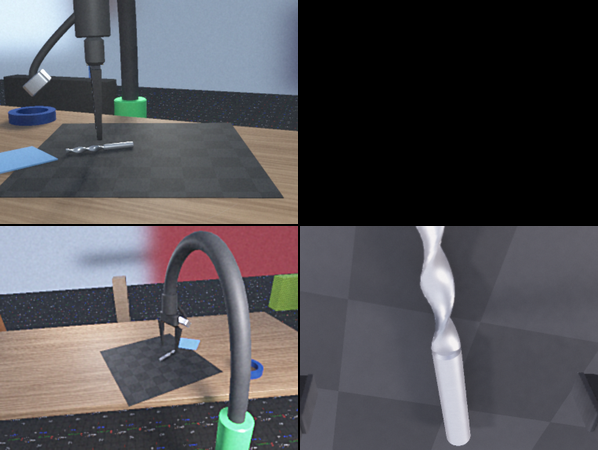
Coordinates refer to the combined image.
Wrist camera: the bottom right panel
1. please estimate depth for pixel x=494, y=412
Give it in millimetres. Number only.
182
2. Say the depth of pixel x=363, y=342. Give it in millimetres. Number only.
152
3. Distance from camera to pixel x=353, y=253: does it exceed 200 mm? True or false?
false
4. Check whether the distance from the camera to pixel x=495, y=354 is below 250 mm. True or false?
true
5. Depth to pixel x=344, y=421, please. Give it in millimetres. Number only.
182
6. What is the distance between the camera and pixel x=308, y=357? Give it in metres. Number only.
0.156
